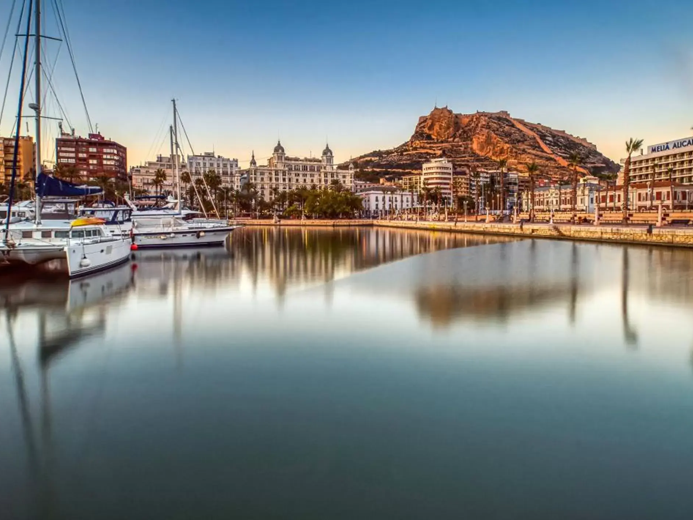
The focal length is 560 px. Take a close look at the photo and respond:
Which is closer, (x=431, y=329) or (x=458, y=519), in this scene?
(x=458, y=519)

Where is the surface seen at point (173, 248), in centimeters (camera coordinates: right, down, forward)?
(-1262, -84, 4253)

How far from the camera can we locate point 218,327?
14.7 metres

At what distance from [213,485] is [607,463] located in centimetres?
436

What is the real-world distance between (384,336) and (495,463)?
270 inches

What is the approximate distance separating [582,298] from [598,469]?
12893 mm

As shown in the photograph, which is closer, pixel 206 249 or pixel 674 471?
pixel 674 471

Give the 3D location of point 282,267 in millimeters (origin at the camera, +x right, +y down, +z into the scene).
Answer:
(-3379, 388, 30372)

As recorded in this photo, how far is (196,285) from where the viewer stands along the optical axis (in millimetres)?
22895

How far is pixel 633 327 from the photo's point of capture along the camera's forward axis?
44.0 ft

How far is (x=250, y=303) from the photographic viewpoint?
18.4 meters

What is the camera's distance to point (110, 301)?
18803 millimetres

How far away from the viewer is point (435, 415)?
25.7ft

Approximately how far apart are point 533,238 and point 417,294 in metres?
39.1

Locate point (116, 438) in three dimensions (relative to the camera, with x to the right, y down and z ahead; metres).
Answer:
(-2.94, 2.29, 7.46)

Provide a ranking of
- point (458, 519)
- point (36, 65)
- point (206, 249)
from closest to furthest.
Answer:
point (458, 519)
point (36, 65)
point (206, 249)

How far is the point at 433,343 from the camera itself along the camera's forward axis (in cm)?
1214

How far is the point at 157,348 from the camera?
491 inches

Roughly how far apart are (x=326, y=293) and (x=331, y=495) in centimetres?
1451

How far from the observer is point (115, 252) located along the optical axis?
2897cm

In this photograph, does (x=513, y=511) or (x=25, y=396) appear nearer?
(x=513, y=511)

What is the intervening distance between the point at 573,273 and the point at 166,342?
61.4 feet

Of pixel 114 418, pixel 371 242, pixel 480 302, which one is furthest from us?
pixel 371 242
